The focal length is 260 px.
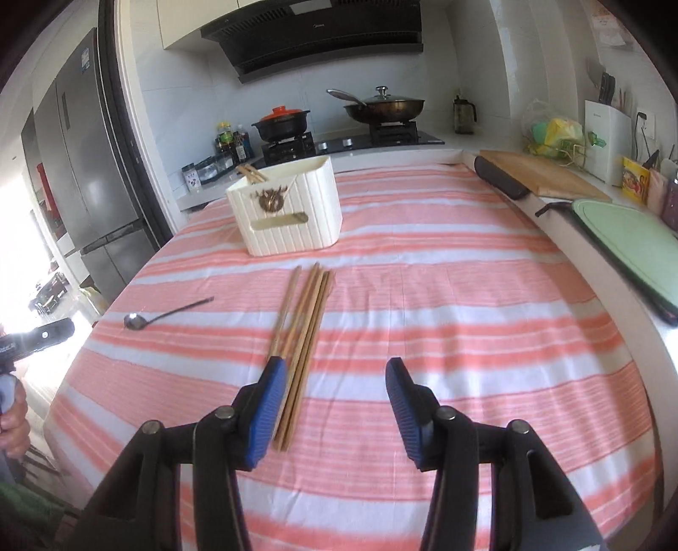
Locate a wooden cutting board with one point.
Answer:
[547,174]

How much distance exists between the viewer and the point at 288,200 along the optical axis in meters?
0.359

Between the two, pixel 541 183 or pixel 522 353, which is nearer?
pixel 522 353

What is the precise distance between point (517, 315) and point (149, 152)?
1.112 metres

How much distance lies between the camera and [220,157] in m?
0.979

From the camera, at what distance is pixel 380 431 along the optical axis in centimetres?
18.1

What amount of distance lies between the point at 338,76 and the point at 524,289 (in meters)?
1.285

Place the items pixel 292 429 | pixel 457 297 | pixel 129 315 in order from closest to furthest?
pixel 292 429 → pixel 457 297 → pixel 129 315

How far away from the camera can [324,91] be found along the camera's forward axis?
3.322 ft

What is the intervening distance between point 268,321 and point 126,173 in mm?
987

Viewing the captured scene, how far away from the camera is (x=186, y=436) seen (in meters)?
0.067

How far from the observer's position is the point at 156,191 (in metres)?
0.754

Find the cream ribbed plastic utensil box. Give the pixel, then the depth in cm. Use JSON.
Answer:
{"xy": [288, 212], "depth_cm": 37.2}

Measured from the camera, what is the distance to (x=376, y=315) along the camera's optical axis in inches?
11.01

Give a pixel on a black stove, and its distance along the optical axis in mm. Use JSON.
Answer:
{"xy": [339, 144], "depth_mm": 858}

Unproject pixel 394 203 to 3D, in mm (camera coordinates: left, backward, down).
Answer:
(-120, -492, -180)

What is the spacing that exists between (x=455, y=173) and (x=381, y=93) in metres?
0.528

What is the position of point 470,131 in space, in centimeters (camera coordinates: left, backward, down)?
(-63.6, -92.2, -75.8)

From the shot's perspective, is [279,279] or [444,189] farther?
[444,189]

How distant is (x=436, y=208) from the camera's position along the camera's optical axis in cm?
44.9

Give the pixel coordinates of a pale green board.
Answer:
(627, 242)
